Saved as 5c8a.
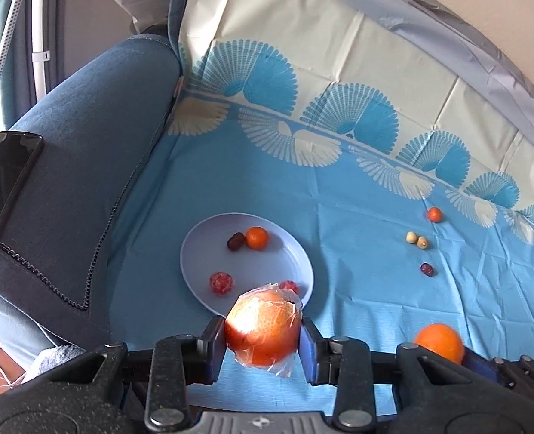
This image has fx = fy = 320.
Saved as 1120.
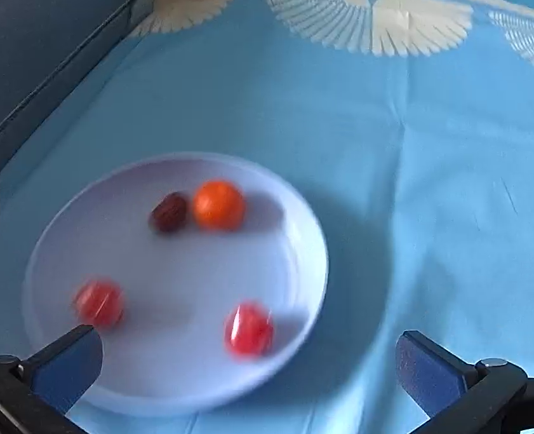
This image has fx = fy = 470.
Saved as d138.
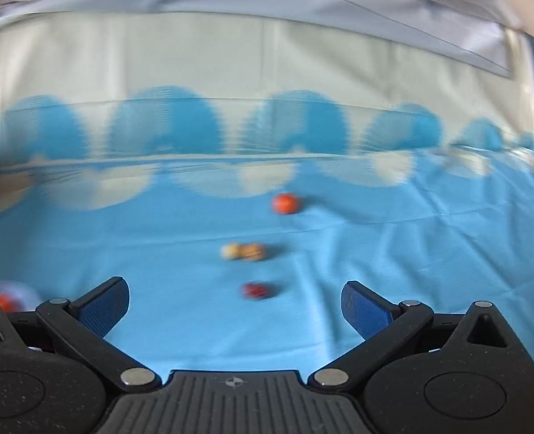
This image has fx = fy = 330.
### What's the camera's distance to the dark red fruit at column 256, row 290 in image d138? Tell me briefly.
Estimated at 16.0 in.

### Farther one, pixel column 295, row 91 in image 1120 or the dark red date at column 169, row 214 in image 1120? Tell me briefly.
Probably pixel column 295, row 91 in image 1120.

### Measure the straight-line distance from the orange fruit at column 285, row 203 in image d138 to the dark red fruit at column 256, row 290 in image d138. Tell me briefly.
It's about 7.3 in.

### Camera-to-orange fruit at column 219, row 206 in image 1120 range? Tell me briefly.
12.6 in from the camera.

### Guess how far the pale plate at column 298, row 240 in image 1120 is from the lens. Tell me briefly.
Looks like 12.2 in.

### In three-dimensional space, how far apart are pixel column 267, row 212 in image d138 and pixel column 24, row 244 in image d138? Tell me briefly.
About 17.0 in, straight-line.

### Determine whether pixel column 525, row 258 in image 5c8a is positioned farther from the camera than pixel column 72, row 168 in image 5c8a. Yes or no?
Yes

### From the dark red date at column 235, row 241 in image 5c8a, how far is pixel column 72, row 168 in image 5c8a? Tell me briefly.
It's about 10.1 in.

